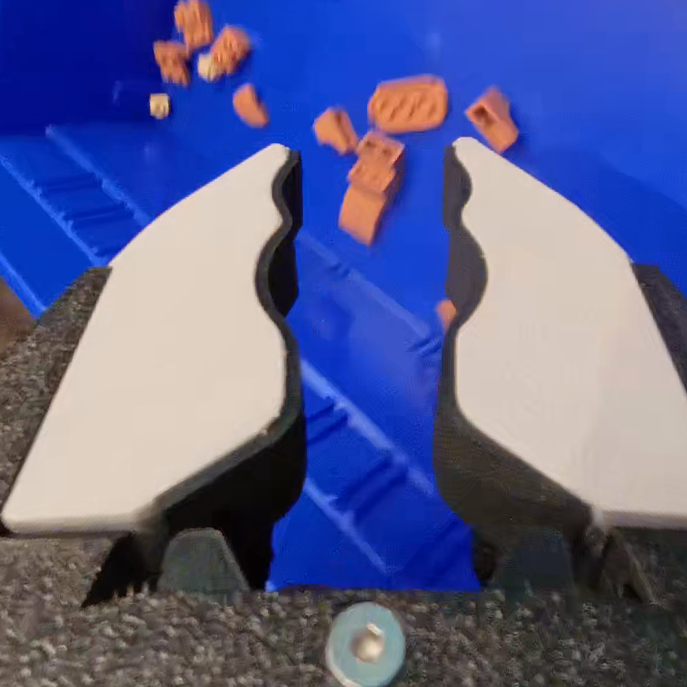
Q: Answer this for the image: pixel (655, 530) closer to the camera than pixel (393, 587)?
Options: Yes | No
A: Yes
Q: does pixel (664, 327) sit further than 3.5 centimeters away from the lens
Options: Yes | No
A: Yes
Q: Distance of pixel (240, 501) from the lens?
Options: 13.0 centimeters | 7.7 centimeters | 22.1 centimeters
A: 7.7 centimeters
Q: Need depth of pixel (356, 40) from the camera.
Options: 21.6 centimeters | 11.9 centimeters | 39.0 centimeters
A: 21.6 centimeters
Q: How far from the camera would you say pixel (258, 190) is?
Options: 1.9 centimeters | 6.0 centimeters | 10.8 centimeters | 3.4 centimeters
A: 10.8 centimeters
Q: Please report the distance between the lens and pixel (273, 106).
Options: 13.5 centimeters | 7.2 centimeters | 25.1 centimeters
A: 25.1 centimeters
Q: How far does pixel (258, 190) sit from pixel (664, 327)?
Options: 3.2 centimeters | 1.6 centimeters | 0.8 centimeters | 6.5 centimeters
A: 6.5 centimeters
